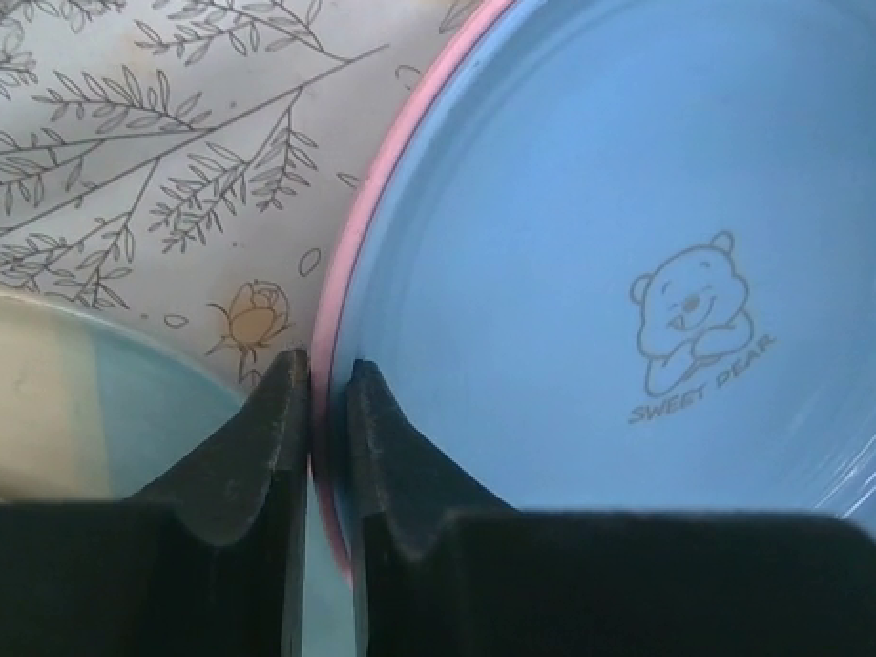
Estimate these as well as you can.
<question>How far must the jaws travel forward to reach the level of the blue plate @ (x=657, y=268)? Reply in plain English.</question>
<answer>Estimated 3.4 centimetres.</answer>
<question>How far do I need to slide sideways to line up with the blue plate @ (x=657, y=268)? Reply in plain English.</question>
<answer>From here, 7.7 centimetres right.</answer>
